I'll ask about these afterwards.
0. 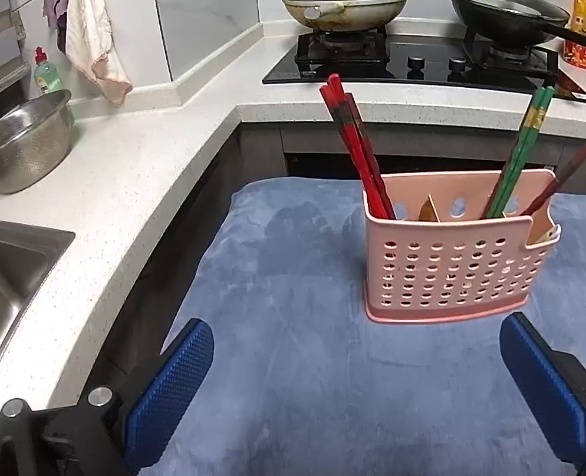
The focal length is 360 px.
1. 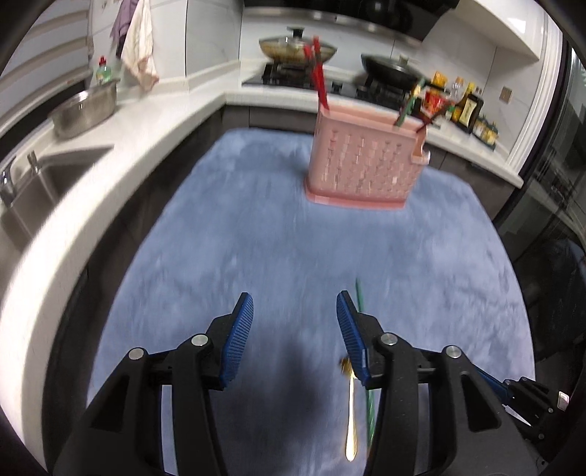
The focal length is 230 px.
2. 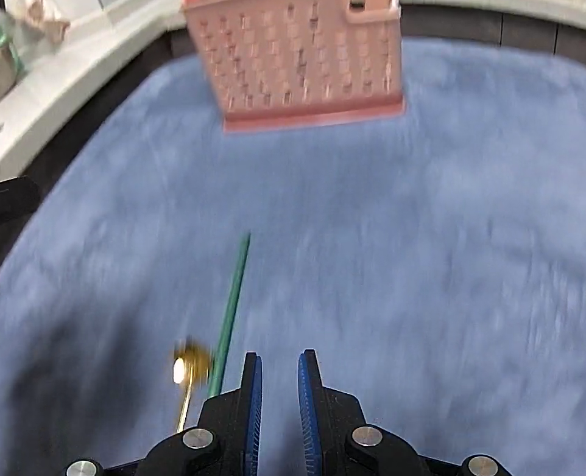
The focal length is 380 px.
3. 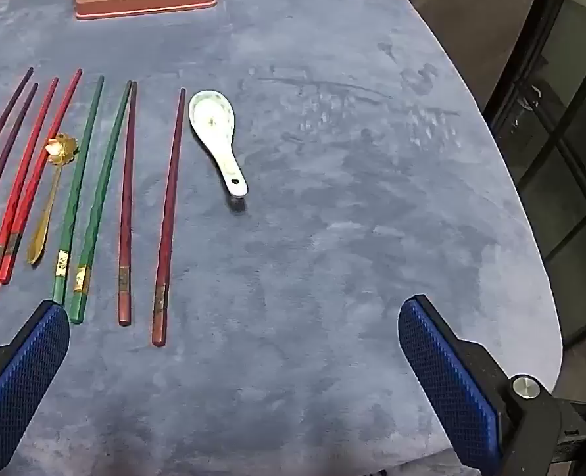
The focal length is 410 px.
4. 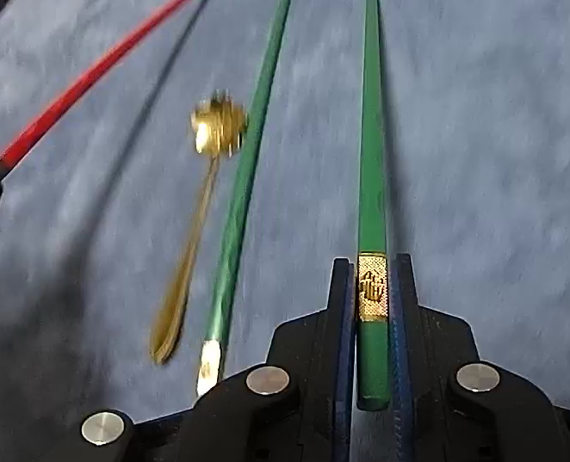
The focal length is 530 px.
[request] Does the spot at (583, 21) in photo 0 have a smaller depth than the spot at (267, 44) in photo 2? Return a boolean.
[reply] false
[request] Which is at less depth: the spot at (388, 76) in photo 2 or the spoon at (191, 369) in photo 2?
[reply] the spoon at (191, 369) in photo 2
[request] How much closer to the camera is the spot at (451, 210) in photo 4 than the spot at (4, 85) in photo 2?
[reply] 41.9 cm
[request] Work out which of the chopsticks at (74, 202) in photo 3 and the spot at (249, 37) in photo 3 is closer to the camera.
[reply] the chopsticks at (74, 202) in photo 3
